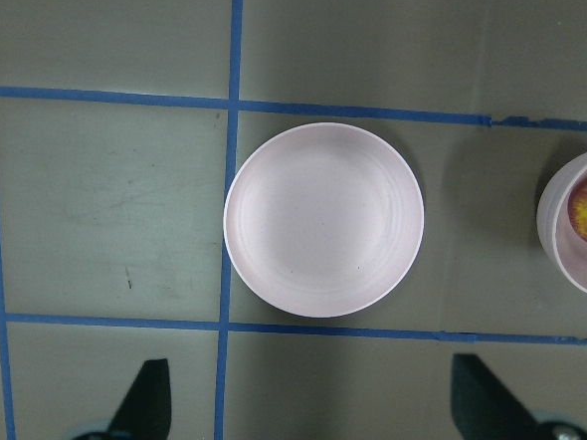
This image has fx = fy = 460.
### Is the pink plate seen at (324, 203) higher or lower than the gripper's aim point in the wrist camera, and by what distance? Roughly is fine.
Up: 23 mm

### find the forward offset of the bowl seen at (565, 248) from the fingertips along the tool axis
Roughly is fine.
314 mm

### Along the tool's pointing axis, how far past the tip is the pink plate seen at (324, 203)? Roughly is fine.
317 mm

### The bowl seen at (565, 248) is to the right of the end effector, true? True or false?
True

### Camera view: the pink plate seen at (324, 203) left or right of the gripper?
Right

